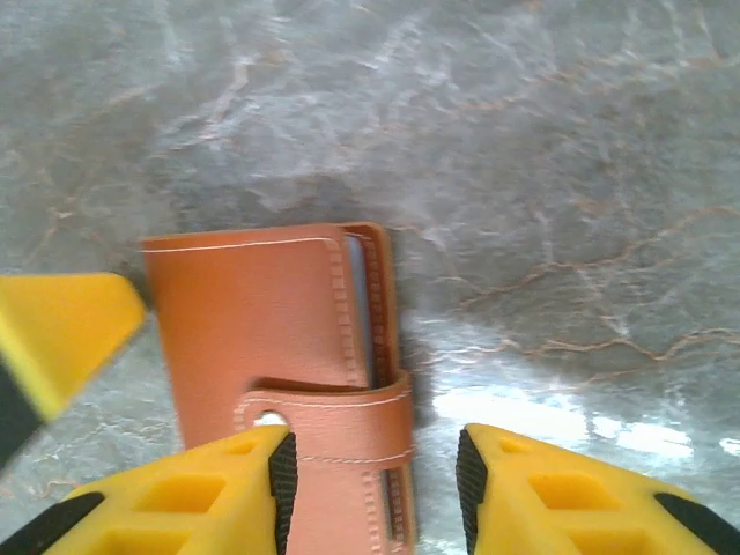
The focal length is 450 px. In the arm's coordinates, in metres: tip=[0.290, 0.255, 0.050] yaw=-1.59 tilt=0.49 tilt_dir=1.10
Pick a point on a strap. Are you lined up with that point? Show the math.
Strap: at (361, 428)
Where the gripper would land: (431, 375)
Gap right in the picture ≈ -0.012 m
Gap up in the picture ≈ -0.009 m
Picture right, in the arm's axes = (cos(yaw), sin(yaw)) = (cos(-1.59), sin(-1.59)) = (-0.019, -1.000)
Picture up, in the arm's axes = (-sin(yaw), cos(yaw)) = (1.000, -0.019)
Move = gap right * picture right + gap up * picture up = -0.012 * (-0.019, -1.000) + (-0.009) * (1.000, -0.019) = (-0.009, 0.012) m
New position = tip + move = (0.290, 0.255) + (-0.009, 0.012) = (0.281, 0.267) m
Distance to move = sqrt((-0.009)^2 + 0.012^2) = 0.015 m
Lined up (within 0.02 m)? 0.015 < 0.02, so yes
